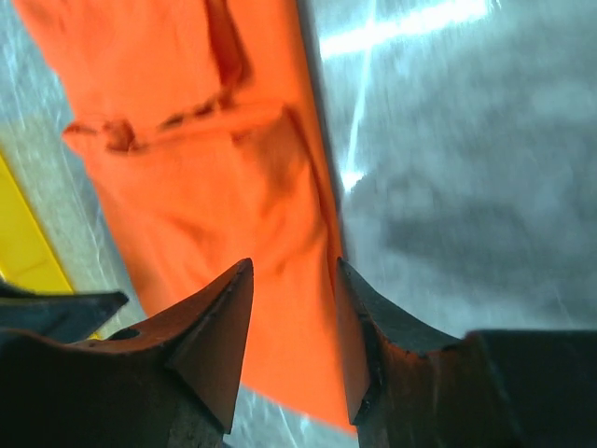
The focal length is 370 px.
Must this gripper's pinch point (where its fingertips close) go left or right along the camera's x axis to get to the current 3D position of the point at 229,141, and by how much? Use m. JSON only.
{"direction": "left", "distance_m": 0.028}

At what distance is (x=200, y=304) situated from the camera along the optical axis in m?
0.096

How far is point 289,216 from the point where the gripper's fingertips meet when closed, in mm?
28

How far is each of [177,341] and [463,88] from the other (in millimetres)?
106

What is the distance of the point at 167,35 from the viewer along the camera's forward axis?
0.511 feet

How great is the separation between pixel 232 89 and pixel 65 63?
12.9 cm

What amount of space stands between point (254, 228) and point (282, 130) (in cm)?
5.4

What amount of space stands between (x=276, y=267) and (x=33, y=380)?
0.499 ft

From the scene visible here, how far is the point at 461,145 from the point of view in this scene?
0.394ft

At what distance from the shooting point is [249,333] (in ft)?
0.756

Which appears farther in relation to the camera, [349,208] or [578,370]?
[349,208]

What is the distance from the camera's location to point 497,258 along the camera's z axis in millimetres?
129

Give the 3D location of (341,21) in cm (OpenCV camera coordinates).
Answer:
(1.2, -7.0, 12.7)

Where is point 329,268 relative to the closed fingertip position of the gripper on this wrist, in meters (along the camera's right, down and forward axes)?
(0.017, 0.003, 0.025)

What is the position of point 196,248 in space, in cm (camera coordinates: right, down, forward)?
(-6.3, 1.5, 21.2)

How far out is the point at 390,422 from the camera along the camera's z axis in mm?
63

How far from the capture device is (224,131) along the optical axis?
164 mm

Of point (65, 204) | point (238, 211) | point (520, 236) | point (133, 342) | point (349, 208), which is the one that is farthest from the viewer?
point (65, 204)

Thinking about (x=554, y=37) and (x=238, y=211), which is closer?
(x=554, y=37)

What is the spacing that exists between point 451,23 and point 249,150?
0.281ft

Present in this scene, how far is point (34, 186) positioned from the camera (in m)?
0.430

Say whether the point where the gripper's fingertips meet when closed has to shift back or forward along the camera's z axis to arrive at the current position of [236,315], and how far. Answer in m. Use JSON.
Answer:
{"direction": "back", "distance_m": 0.033}

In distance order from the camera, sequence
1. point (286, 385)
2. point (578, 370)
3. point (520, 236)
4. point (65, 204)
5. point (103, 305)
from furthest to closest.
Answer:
point (65, 204) → point (103, 305) → point (286, 385) → point (520, 236) → point (578, 370)

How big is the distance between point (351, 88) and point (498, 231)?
7.3 centimetres

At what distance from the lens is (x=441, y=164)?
0.127m

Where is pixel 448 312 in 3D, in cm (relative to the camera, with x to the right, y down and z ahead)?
(5.9, 3.7, 15.1)

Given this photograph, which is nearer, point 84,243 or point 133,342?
point 133,342
